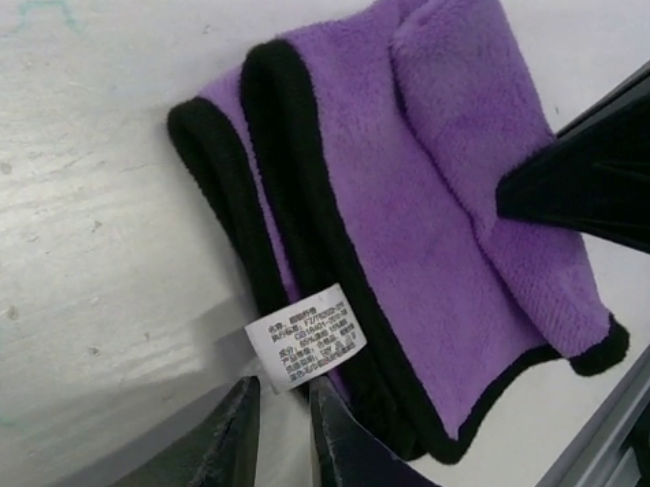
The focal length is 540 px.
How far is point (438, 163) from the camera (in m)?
0.187
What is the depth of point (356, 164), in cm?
16.8
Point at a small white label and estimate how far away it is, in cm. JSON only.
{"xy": [311, 335], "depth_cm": 15.1}
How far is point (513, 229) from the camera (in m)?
0.190
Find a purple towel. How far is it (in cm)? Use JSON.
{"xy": [351, 156], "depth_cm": 16.6}
